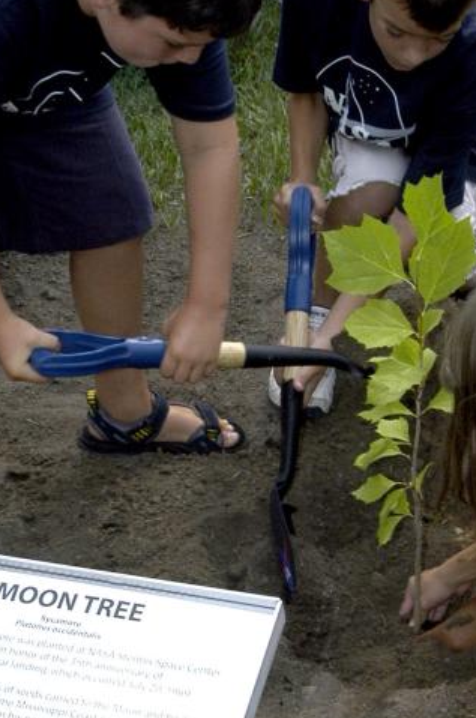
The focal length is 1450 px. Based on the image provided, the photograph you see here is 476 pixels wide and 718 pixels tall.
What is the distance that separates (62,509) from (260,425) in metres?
0.52

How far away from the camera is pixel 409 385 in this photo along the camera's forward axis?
7.60 feet

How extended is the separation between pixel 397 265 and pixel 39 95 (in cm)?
69

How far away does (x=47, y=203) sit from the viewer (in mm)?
2708

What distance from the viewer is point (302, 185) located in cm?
297

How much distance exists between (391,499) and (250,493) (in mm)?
637

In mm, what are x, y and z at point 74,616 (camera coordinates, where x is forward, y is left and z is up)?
(1531, 173, -272)

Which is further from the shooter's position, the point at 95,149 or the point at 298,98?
the point at 298,98

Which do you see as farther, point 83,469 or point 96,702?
point 83,469

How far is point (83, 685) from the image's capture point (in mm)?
1470

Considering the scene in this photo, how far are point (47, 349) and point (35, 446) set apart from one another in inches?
32.9

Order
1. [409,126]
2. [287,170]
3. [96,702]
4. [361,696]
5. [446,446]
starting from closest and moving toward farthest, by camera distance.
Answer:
[96,702] < [446,446] < [361,696] < [409,126] < [287,170]

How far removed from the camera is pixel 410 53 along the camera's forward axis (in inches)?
109

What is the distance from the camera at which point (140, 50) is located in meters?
2.18

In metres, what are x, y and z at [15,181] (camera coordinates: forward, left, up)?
(2.66, 0.40, 0.32)

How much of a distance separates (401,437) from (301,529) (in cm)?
61

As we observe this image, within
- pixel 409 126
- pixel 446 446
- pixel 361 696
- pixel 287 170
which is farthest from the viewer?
pixel 287 170

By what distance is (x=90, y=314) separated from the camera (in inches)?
115

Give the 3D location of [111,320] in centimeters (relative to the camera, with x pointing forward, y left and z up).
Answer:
(293, 25, 8)

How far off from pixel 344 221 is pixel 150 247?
0.77m

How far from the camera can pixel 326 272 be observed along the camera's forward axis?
3397mm

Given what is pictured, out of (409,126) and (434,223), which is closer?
(434,223)

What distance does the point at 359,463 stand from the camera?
8.16 feet
